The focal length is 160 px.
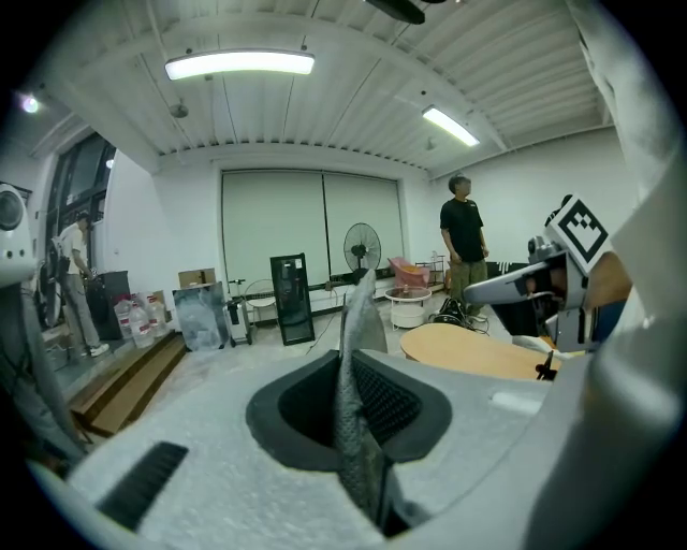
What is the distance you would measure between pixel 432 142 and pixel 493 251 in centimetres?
235.5

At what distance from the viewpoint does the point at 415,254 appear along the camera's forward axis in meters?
3.436

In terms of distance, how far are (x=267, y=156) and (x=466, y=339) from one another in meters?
3.321

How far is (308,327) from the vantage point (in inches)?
74.14

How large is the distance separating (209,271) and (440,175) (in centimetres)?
493.1

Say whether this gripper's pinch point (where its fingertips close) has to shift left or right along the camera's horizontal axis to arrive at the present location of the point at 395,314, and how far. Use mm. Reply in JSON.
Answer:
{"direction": "right", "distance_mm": 683}

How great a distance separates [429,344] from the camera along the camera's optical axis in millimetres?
857

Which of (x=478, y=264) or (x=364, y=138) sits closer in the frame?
(x=478, y=264)

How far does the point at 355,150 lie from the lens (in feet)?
8.727

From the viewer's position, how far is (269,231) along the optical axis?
253.7 centimetres

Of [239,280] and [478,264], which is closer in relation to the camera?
[478,264]

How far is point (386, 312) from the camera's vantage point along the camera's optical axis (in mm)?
2605

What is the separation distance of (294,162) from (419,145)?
2288 mm

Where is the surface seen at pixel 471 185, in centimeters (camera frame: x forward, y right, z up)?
(264.9, 273.1, 179.3)

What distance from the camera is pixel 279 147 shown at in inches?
86.53

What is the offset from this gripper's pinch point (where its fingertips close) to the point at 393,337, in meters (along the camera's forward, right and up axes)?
(1.681, 0.597, -0.754)

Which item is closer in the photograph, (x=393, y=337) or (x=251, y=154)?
(x=393, y=337)

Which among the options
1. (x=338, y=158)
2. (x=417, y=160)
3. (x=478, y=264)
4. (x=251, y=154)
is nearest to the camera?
(x=478, y=264)

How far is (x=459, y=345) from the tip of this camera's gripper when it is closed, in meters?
1.048

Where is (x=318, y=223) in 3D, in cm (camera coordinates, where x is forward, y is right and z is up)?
(284.0, -43.6, 83.3)

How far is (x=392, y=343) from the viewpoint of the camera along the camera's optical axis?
1.683 m

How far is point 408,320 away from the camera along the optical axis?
1881mm

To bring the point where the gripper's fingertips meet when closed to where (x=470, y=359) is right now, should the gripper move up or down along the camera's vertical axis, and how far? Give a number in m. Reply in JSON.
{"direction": "down", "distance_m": 0.414}

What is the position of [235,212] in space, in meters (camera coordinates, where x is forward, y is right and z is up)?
(2.288, -1.748, 0.949)

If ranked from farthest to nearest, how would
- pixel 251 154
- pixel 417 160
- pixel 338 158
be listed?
pixel 417 160, pixel 338 158, pixel 251 154

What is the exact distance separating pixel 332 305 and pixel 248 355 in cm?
155.9

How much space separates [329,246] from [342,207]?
80.2cm
